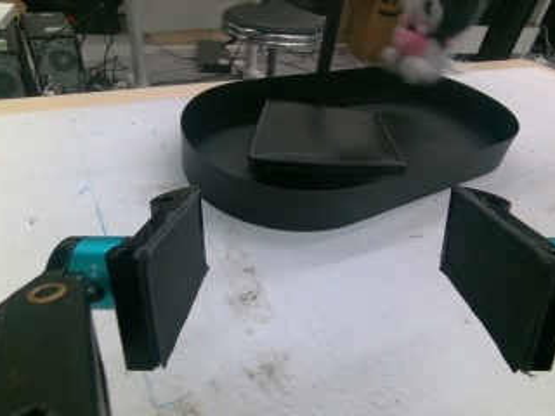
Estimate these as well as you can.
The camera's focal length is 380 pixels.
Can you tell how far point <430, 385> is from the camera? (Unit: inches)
6.2 inches
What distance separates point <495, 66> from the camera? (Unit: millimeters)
568 millimeters
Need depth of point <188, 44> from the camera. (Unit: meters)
2.347 meters
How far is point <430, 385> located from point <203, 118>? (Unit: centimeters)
23.3 centimeters
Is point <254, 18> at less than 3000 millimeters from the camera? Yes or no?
yes
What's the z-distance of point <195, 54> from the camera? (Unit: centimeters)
224.7 centimeters
